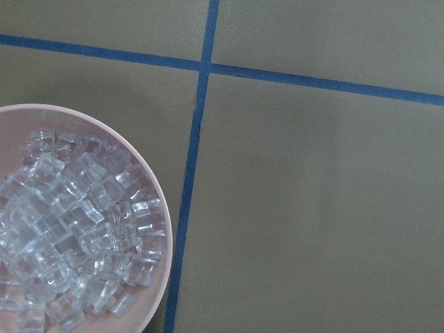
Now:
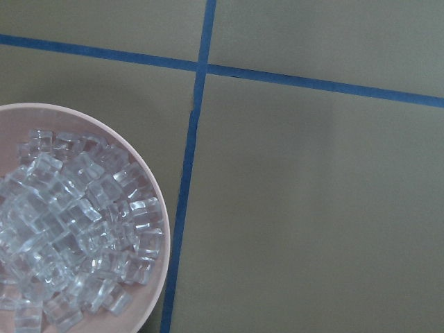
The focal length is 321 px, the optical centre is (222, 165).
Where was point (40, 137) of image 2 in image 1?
[42, 137]
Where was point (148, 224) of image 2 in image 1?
[151, 225]
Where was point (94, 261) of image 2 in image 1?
[96, 262]
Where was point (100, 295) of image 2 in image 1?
[102, 296]
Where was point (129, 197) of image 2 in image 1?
[131, 198]
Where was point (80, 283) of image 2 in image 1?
[82, 285]
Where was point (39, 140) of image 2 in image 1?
[41, 141]
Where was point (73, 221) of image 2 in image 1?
[75, 222]
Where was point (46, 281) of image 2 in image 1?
[49, 282]
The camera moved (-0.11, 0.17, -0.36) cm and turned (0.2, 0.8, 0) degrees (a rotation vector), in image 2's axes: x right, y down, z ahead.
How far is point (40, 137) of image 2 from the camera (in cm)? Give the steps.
In image 1: (42, 137)
Lens distortion: small
Without the rotation = (42, 137) rotated by (-0.2, -0.8, 0) degrees = (36, 138)
Disparity in x = 36 − 40 = -4 px, too small to triangulate
Depth by eye ≈ 27.8 cm
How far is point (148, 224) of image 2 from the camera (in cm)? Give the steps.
In image 1: (151, 225)
Lens distortion: small
Without the rotation = (151, 225) rotated by (-0.2, -0.8, 0) degrees = (146, 226)
Disparity in x = 146 − 148 = -2 px, too small to triangulate
Depth by eye ≈ 27.6 cm
